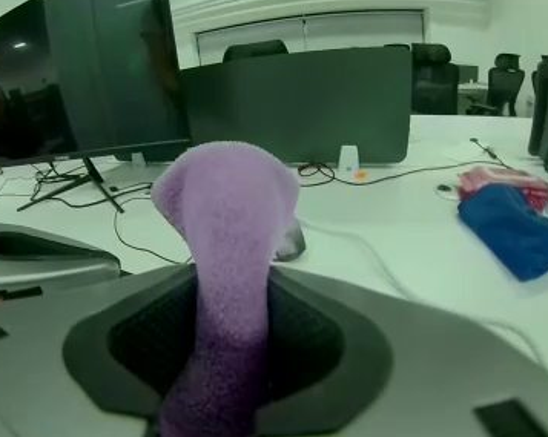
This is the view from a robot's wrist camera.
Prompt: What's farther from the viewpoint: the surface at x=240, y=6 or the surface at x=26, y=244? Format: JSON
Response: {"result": "surface at x=240, y=6"}

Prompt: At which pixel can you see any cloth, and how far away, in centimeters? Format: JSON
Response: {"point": [224, 282], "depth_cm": 9.3}

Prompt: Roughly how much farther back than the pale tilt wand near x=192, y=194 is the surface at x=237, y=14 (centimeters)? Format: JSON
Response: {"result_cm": null}

